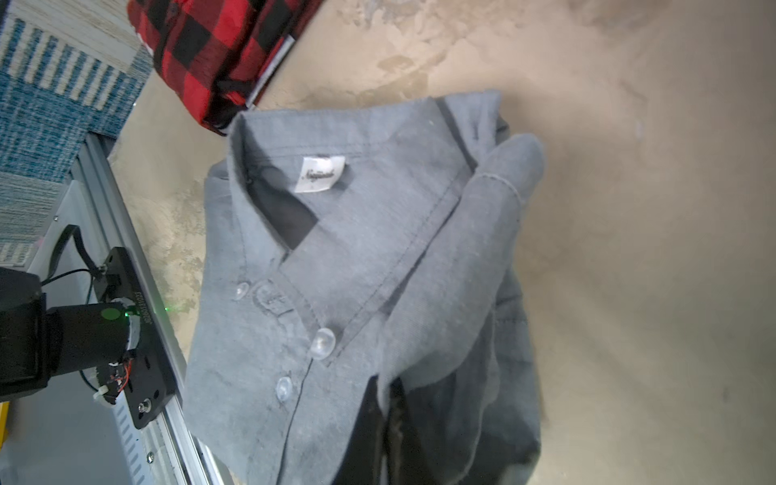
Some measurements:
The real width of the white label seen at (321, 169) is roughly 2.0 cm.
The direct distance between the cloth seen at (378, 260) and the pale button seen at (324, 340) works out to 4.4 cm.
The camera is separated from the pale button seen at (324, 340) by 12.9 cm.
